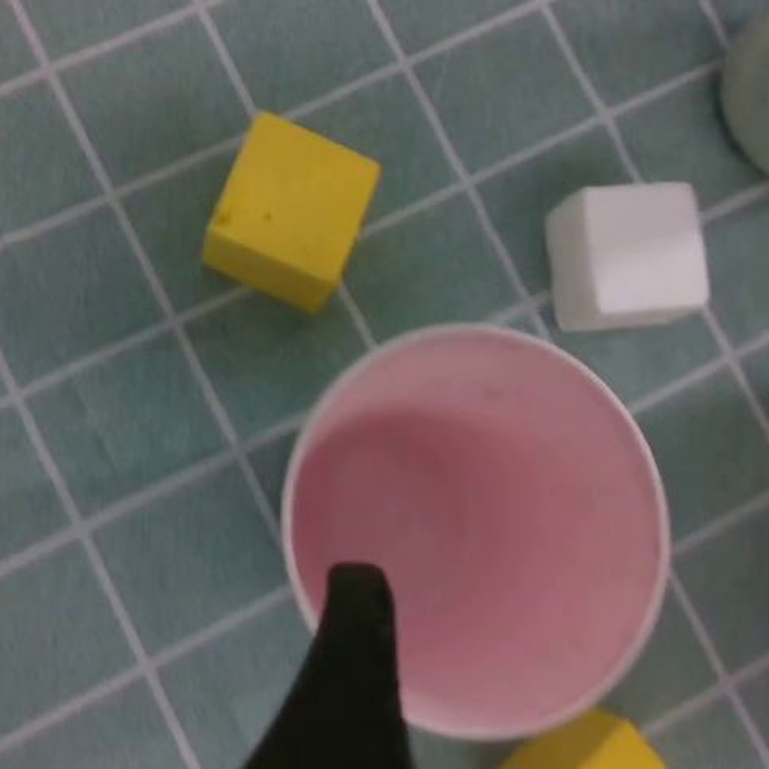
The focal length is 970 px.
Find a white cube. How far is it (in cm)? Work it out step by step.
Pixel: (624, 244)
Edge pixels: (619, 186), (634, 325)
Span in the image = sqrt((634 - 619)^2 + (325 - 186)^2) = 140 px
Physical span ≈ 4.0 cm
Depth = focal length * physical span / span in the image = 970 * 4.0 / 140 = 27.7 cm
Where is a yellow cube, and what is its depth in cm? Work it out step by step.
Pixel: (297, 196)
Edge pixels: (257, 287), (322, 139)
Span in the image = sqrt((322 - 257)^2 + (287 - 139)^2) = 162 px
Physical span ≈ 4.7 cm
Depth = focal length * physical span / span in the image = 970 * 4.7 / 162 = 28.1 cm
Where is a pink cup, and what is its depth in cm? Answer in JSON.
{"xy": [467, 463], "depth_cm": 26.5}
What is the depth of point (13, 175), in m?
0.29
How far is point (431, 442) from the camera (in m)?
0.27
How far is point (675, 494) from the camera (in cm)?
29.7
